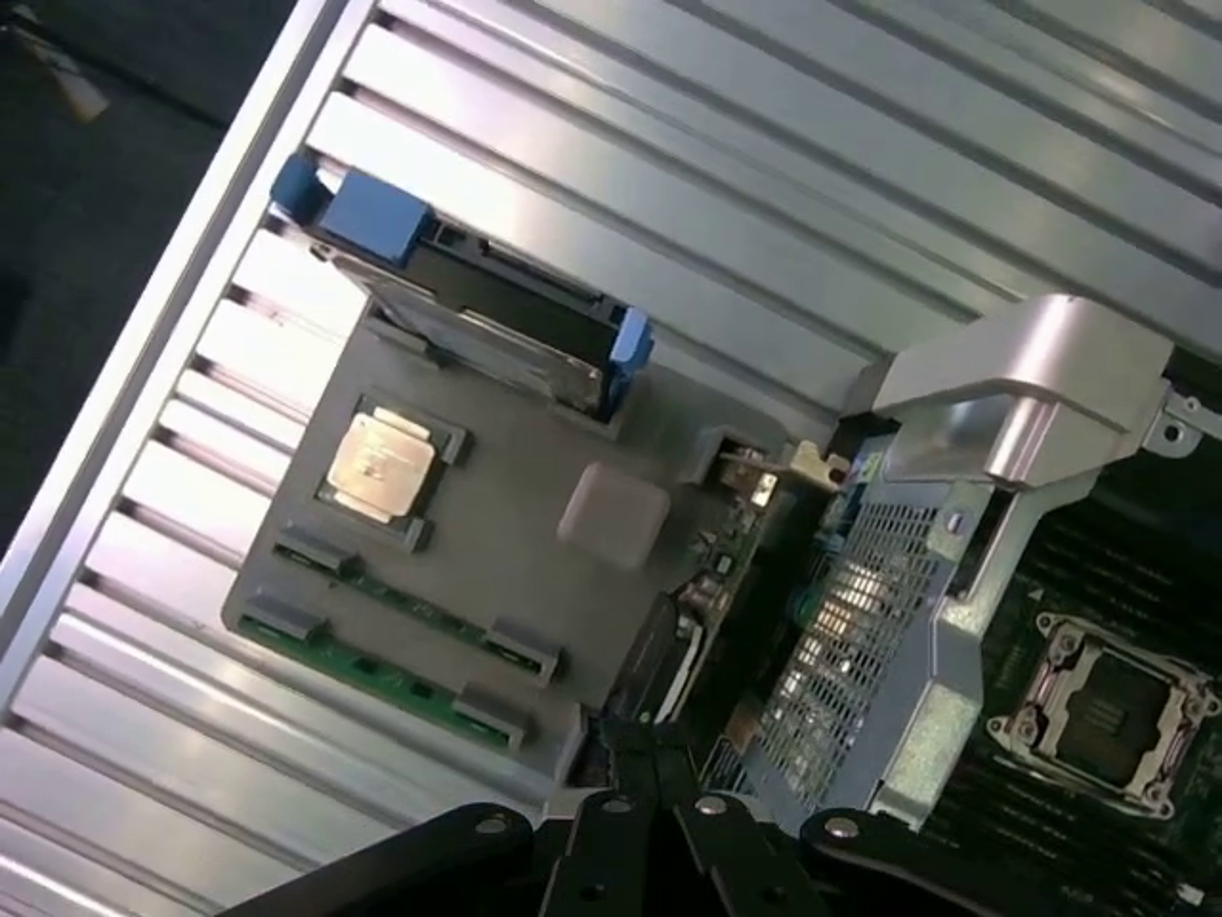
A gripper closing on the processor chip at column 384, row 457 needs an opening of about 1.7 inches.
